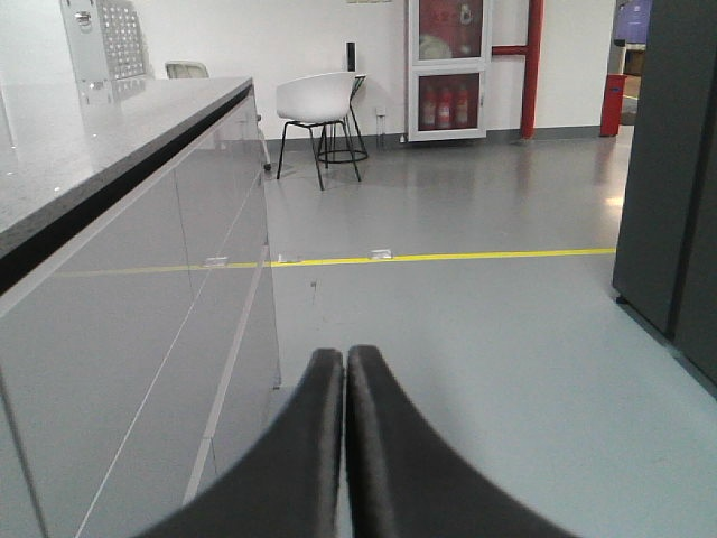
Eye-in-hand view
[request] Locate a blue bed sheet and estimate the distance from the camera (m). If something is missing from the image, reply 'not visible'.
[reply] not visible
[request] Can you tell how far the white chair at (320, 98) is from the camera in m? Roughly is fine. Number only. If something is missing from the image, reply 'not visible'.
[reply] 3.9
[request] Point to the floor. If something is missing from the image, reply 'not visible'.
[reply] (504, 326)
